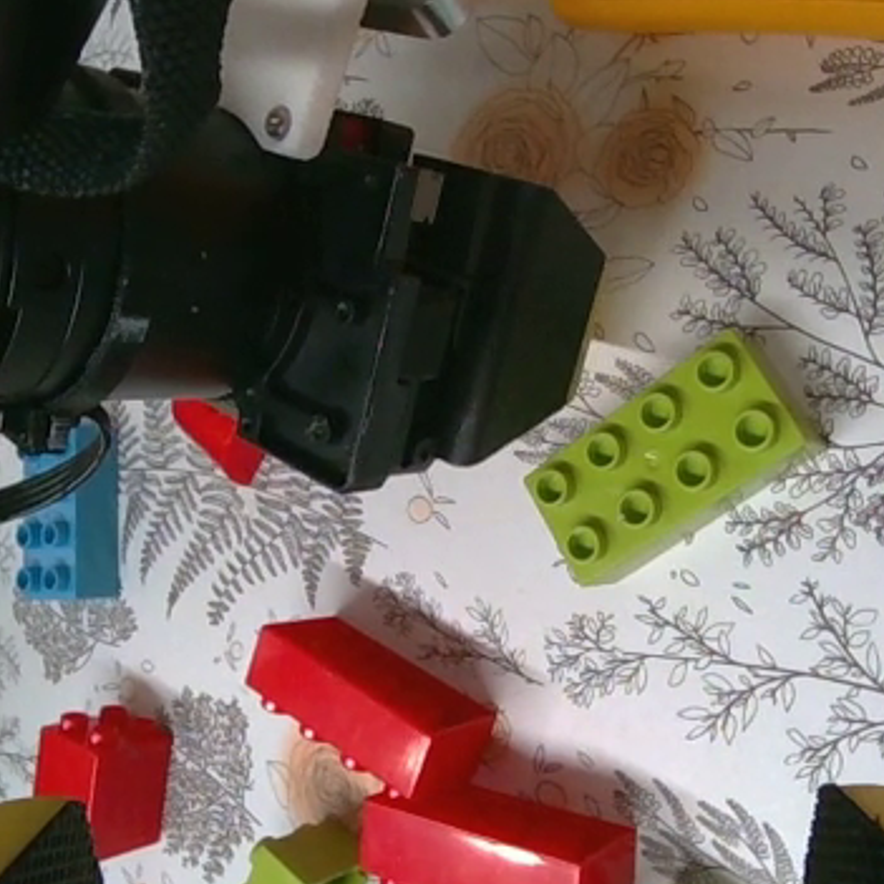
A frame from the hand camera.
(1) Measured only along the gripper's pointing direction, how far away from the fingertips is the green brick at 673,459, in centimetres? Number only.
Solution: 13.5
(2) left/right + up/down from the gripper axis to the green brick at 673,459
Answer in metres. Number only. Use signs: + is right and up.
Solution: [0.053, -0.023]
